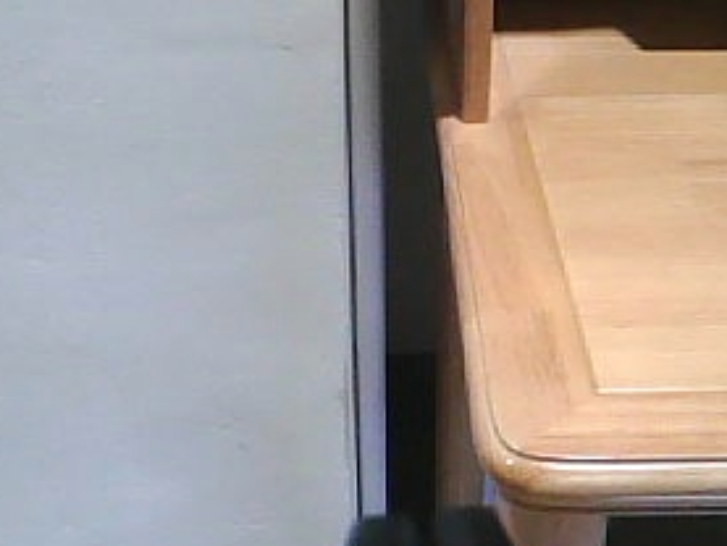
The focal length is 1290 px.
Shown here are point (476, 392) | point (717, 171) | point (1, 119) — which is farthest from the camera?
point (1, 119)

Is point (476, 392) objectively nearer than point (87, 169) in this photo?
Yes

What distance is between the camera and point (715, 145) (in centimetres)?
66.9

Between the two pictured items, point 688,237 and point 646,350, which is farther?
point 688,237

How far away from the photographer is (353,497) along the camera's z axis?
0.826 m

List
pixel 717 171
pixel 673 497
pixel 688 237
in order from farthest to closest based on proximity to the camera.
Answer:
pixel 717 171
pixel 688 237
pixel 673 497

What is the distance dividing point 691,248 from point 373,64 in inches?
8.33

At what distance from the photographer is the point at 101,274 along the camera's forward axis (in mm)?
744

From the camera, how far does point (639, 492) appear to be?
0.443 metres

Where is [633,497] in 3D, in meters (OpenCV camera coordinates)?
(0.093, 0.077, 0.444)

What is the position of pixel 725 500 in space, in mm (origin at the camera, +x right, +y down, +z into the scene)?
(125, 79, 446)

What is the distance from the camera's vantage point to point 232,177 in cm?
71.3

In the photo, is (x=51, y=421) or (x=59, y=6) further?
(x=51, y=421)

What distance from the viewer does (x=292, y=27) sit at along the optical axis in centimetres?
66.9

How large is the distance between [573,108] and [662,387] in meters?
0.270

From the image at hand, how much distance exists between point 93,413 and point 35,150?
0.570 feet

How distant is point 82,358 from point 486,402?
35.8 cm

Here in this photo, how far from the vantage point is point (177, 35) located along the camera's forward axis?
2.206 ft

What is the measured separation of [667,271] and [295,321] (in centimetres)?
26.7

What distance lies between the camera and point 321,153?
27.74 inches

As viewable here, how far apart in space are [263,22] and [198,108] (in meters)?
0.060

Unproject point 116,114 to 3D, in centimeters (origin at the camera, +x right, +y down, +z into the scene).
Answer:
(-13.0, -8.4, 69.5)

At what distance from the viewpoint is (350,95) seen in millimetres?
693
